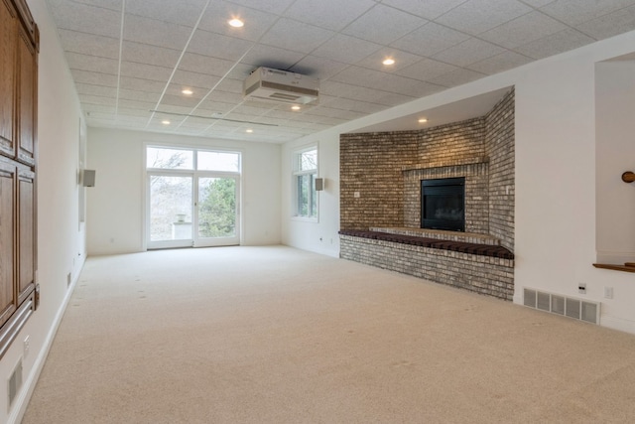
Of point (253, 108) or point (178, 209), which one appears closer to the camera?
point (253, 108)

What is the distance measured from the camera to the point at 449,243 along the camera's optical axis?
17.1 ft

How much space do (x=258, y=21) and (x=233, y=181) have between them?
21.7ft

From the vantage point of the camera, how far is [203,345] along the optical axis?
2965mm

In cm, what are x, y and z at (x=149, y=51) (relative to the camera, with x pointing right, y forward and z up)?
(-176, 387, 168)

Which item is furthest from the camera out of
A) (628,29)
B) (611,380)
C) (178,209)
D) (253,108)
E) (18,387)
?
(178,209)

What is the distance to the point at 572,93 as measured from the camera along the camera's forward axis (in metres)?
3.75

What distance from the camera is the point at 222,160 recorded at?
9438 millimetres

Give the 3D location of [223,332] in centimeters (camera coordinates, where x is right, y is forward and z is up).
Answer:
(-83, 326, -106)

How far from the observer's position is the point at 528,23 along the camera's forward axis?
3.23 m

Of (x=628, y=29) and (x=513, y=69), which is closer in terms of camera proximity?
(x=628, y=29)

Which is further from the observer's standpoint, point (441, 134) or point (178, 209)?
point (178, 209)

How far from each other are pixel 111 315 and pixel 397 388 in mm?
2935

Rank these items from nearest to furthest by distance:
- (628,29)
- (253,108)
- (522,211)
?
(628,29) → (522,211) → (253,108)

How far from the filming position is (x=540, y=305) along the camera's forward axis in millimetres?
4008

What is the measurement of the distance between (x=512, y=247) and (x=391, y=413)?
3145 millimetres

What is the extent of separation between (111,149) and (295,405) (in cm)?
779

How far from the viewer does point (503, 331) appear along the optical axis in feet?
10.8

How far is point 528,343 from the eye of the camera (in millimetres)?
3025

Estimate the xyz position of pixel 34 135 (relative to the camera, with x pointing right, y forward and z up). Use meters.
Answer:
(-1.82, 2.38, 0.49)

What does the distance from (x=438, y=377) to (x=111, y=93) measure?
18.3ft

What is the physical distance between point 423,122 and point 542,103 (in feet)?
8.30

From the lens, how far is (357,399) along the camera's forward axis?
7.07ft
